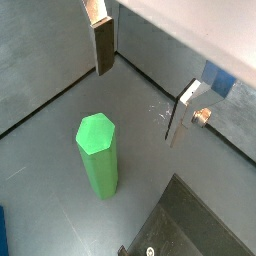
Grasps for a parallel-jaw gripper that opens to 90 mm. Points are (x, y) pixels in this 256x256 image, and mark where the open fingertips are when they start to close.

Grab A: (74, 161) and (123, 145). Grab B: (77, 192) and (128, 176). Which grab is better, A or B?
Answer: A

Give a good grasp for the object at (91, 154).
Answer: [[72, 161], [124, 143]]

